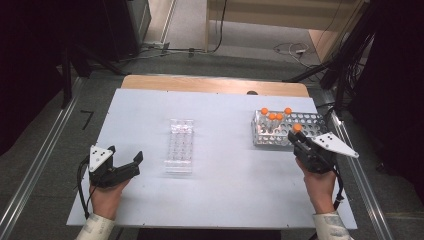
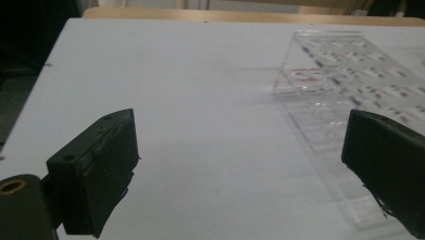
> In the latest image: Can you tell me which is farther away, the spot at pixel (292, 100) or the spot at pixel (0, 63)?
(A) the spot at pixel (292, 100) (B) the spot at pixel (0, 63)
(B) the spot at pixel (0, 63)
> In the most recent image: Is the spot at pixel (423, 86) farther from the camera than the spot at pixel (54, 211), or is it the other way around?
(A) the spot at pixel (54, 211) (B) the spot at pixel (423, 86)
(B) the spot at pixel (423, 86)
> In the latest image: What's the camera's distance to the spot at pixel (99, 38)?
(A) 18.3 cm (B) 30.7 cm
(B) 30.7 cm
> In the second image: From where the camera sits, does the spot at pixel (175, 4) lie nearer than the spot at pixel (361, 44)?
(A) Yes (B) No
(B) No
